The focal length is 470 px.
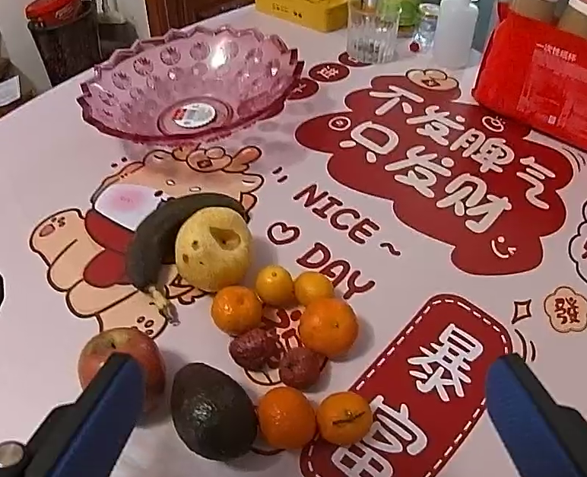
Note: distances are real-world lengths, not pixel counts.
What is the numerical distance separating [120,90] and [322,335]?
0.424m

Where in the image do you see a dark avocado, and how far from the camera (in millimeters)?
[210, 412], 286 millimeters

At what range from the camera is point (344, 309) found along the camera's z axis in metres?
0.352

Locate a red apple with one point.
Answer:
[146, 360]

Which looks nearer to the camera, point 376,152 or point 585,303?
point 585,303

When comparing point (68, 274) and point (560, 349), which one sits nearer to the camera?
point (560, 349)

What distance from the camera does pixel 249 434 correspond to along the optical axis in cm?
28.8

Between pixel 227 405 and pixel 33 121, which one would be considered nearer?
pixel 227 405

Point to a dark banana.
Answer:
(160,230)

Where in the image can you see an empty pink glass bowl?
(187, 89)

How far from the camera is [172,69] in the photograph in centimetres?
60.7

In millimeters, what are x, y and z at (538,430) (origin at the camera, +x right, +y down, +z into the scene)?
(52, 42, 84)

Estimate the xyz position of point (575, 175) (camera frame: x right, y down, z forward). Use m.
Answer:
(0.359, -0.079, 0.512)

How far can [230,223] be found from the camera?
1.272ft

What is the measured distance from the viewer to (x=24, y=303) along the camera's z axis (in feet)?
1.290

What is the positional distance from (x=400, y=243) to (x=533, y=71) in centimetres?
30.8

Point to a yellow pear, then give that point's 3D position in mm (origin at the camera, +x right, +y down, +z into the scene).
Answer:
[214,246], at (-64, 7, 372)

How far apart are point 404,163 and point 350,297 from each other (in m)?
0.197

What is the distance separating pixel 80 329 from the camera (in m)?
0.379

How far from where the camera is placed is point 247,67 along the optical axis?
601 millimetres

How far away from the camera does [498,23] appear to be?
0.521 meters

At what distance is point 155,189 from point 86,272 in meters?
0.124
